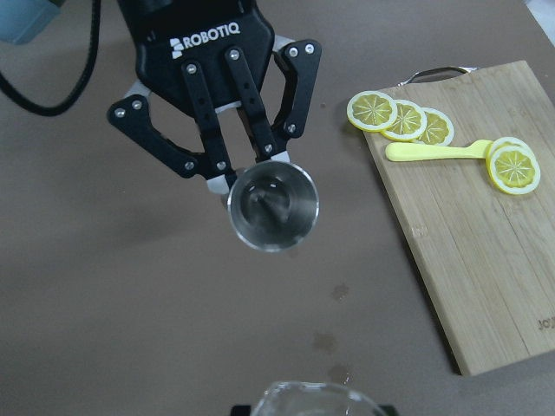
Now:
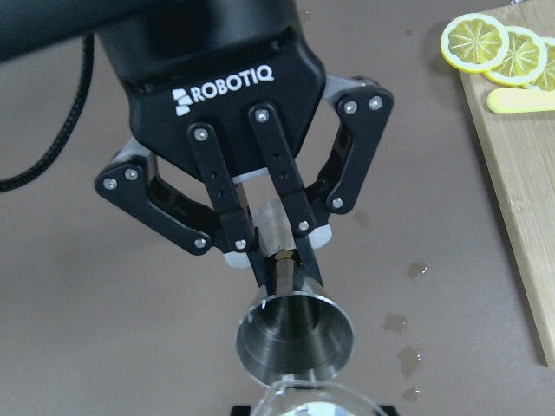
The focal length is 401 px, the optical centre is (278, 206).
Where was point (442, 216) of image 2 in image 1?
[359, 245]
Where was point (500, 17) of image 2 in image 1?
[390, 94]
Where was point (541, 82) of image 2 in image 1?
[425, 138]
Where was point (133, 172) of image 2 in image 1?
moved
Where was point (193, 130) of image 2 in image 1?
moved
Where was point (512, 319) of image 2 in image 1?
[425, 332]
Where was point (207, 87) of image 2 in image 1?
moved
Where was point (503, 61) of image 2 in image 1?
[394, 123]
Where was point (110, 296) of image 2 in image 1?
[48, 328]
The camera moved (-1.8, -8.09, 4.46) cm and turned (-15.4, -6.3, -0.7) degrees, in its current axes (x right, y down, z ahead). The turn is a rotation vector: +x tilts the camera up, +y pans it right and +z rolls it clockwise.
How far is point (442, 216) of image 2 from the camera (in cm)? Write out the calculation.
Same point in image 1: (359, 245)
Lens distortion: small
Corrected for the turn = (359, 245) rotated by (15.4, 6.3, 0.7) degrees = (408, 137)
Disparity in y = 137 − 216 = -79 px
Pixels from centre = 137 − 206 = -69 px
Depth = (focal length × move down − pixels from centre × move ahead) / disparity = (401 × (-8.09) − (-69) × 4.46) / (-79) = (-3244.09 − (-307.74)) / (-79) = -2936.35 / (-79) = 37.2 cm
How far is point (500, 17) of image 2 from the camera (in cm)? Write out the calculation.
Same point in image 1: (390, 94)
Lens distortion: small
Corrected for the turn = (390, 94) rotated by (15.4, 6.3, 0.7) degrees = (460, -41)
Disparity in y = -41 − 17 = -58 px
Pixels from centre = -41 − 206 = -247 px
Depth = (focal length × move down − pixels from centre × move ahead) / disparity = (401 × (-8.09) − (-247) × 4.46) / (-58) = (-3244.09 − (-1101.62)) / (-58) = -2142.47 / (-58) = 36.9 cm
